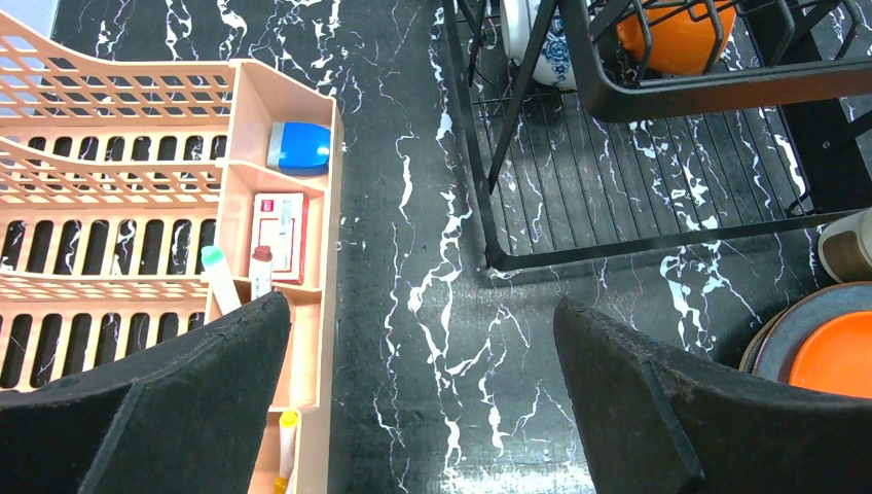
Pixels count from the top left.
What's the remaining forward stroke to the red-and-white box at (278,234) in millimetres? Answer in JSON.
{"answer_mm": 143}
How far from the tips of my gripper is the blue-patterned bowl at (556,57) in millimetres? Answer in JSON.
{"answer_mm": 274}
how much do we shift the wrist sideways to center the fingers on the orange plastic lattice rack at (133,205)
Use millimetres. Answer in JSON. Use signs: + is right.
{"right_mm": -249}
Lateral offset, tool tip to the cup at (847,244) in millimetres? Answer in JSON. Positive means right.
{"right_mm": 336}
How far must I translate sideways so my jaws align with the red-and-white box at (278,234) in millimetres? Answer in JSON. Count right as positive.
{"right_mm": -111}
